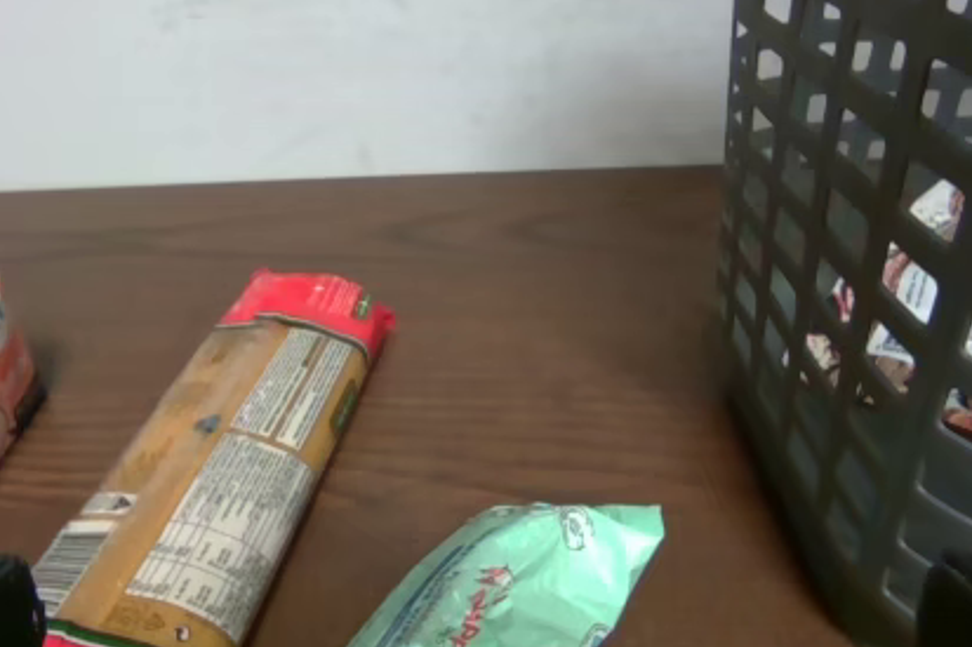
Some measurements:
What forward advance puts the fingertips level with the mint-green packet at (490,624)?
Answer:
9.2 cm
End effector frame, image vertical: up or down toward the mint-green packet at (490,624)?
Answer:
down
The gripper needs to line up with the mint-green packet at (490,624); what side-to-side move does that take?
Answer:
right: 2.6 cm
